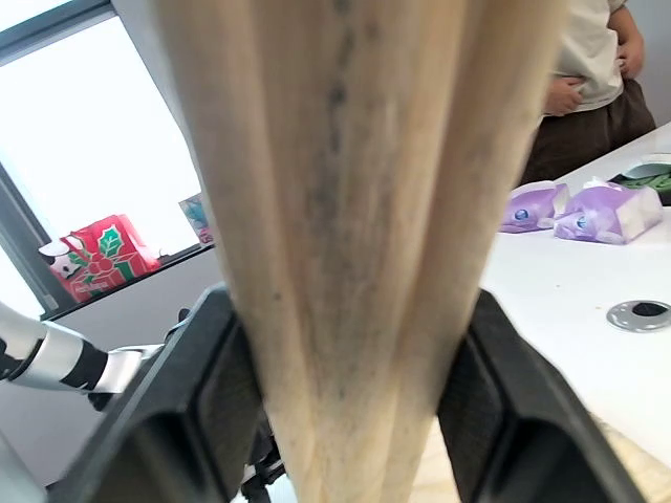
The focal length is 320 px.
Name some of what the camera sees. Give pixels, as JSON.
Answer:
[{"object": "leg", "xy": [346, 210]}]

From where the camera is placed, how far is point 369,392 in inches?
2.78

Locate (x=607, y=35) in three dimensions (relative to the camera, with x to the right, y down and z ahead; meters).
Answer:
(0.727, -0.631, 0.841)

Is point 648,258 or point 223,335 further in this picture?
point 648,258

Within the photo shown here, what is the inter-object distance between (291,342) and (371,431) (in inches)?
1.35

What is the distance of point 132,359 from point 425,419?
414 mm

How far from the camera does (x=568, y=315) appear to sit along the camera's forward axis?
377 millimetres

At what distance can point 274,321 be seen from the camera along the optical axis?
0.063 metres

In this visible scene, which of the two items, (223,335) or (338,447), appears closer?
(223,335)

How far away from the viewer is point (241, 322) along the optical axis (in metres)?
0.066

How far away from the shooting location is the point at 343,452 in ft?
0.279

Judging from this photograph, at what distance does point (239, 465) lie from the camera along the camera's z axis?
6.7 cm

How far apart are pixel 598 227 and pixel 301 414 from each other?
1.937ft

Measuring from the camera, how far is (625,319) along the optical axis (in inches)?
13.05

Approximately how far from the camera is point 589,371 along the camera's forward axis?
0.970 feet

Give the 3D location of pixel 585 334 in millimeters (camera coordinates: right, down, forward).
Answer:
(261, 71, 338)

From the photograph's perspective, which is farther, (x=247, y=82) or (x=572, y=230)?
(x=572, y=230)
